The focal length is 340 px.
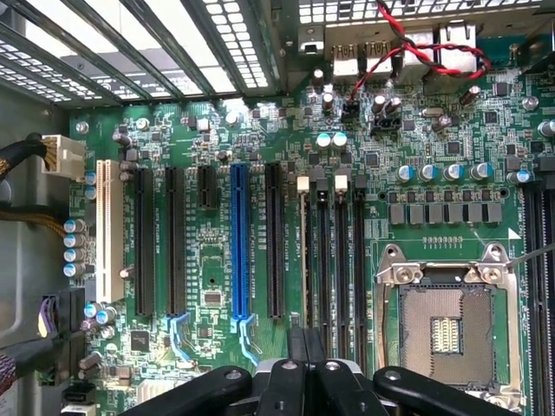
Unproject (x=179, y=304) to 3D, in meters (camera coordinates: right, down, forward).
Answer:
(-0.059, 0.056, 0.207)

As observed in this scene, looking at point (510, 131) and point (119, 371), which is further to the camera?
point (119, 371)

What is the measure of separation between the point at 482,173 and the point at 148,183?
194 mm

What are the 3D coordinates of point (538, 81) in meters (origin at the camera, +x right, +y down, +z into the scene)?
(0.147, -0.073, 0.190)

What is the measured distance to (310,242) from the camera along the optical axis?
20.1cm

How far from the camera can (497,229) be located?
0.190m

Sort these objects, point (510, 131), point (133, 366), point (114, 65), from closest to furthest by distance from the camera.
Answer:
point (114, 65)
point (510, 131)
point (133, 366)

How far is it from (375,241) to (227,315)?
9.9cm

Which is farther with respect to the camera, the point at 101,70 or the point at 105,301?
the point at 105,301

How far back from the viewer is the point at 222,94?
0.208 metres

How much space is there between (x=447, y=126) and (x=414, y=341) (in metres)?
0.123

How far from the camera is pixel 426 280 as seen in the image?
0.631 feet

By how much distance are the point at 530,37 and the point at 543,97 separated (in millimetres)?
34

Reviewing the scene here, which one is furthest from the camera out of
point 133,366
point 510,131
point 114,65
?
point 133,366

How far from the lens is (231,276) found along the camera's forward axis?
208 millimetres

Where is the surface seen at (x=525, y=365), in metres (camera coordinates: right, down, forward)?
(0.137, 0.085, 0.186)

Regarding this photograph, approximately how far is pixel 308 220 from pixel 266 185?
32 mm

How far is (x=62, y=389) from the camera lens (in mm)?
212

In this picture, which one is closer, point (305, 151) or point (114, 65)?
point (114, 65)

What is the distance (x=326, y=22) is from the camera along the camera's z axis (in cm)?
16.9

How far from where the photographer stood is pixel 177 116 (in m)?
0.216

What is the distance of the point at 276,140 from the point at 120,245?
0.116m

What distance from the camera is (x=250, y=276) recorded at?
206 millimetres
